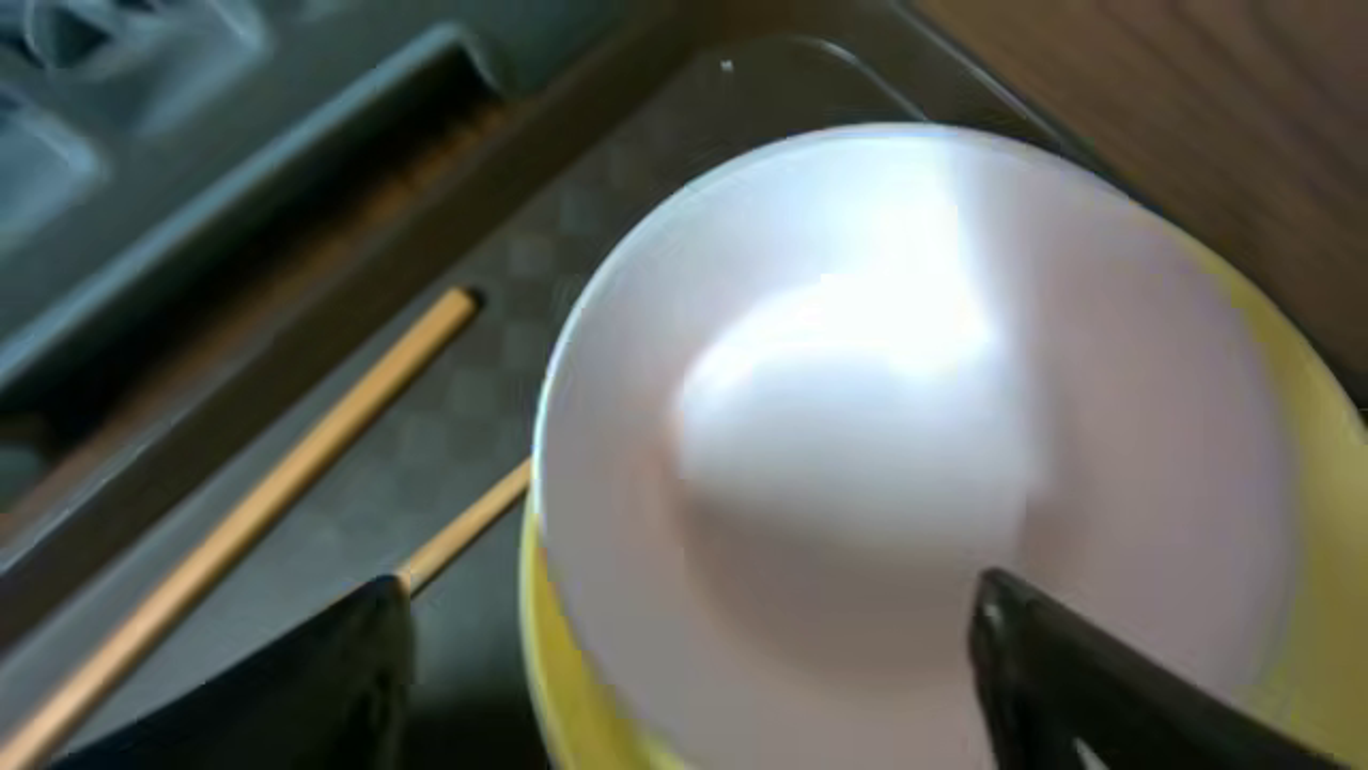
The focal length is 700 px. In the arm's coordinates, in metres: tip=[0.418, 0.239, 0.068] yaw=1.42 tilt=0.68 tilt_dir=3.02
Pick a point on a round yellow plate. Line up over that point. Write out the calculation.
Round yellow plate: pixel (1309, 694)
Spot straight below the gripper: (683, 605)
Offset right in the picture ~ 0.132 m
Offset up in the picture ~ -0.016 m
Picture right, in the arm's axes = (cos(yaw), sin(yaw)) = (cos(1.42), sin(1.42)) = (0.150, 0.989)
Picture up, in the arm's axes = (-sin(yaw), cos(yaw)) = (-0.989, 0.150)
Move = offset right * picture right + offset up * picture up = 0.132 * (0.150, 0.989) + (-0.016) * (-0.989, 0.150) = (0.036, 0.128) m
Target = tip + move = (0.418, 0.239) + (0.036, 0.128) = (0.454, 0.367) m
Distance to move = sqrt(0.036**2 + 0.128**2) = 0.133 m
Lined up already (within 0.02 m)? 0.133 >= 0.02, so no
